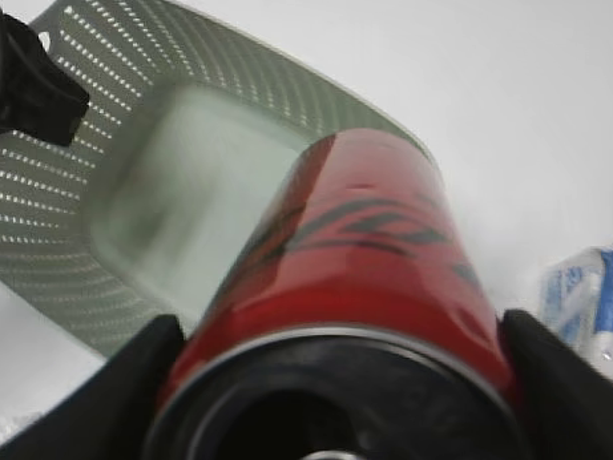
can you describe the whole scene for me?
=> a shiny red cylindrical object with dark markings is right up close to the camera, with black gripper parts around the edges. behind it is a pale greenish-grey basket with small holes in its sides, sitting on a white surface. part of a blue and white item shows at the right edge.
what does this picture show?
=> a close-up of a shiny red cylindrical object in front of a perforated grey-green basket on a white surface.
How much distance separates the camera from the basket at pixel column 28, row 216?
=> 394 mm
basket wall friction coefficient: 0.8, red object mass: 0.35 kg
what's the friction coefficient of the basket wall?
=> the basket wall's friction coefficient is 0.8.
